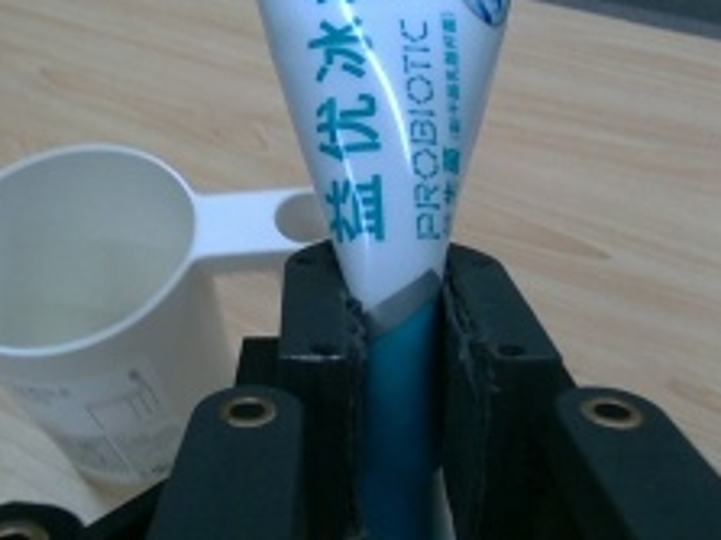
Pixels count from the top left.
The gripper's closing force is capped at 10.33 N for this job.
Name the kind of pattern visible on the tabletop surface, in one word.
Woodgrain
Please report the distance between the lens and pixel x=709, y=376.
10.9 in
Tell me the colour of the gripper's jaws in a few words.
Black or very dark
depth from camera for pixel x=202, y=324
8.0 in
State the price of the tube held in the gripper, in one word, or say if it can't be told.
Unknown
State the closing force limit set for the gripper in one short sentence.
The closing force limit is 10.33 N.
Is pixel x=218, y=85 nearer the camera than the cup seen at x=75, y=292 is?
no
